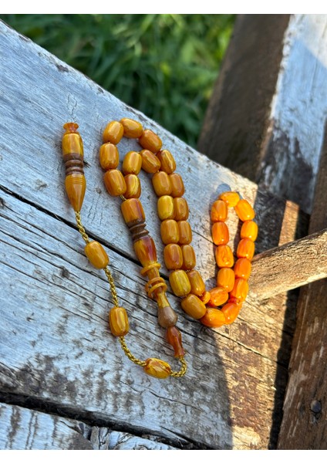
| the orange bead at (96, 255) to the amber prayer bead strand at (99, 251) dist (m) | 0.002 |
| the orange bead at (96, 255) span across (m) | 0.008 |
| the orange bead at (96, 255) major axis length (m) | 0.013 |
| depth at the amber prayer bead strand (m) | 0.407 |
